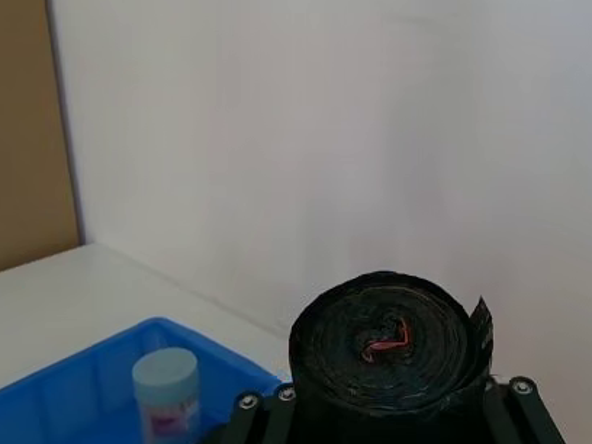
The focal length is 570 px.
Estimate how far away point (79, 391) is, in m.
0.484
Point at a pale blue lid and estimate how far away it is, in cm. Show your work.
Pixel: (164, 376)
Endpoints: (134, 381), (197, 372)
Span in the image = sqrt((197 - 134)**2 + (381 - 372)**2) = 64 px
Actual span ~ 4.7 cm
Depth = focal length * actual span / span in the image = 570 * 4.7 / 64 = 41.9 cm
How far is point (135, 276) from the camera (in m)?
0.761
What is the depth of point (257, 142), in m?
0.591
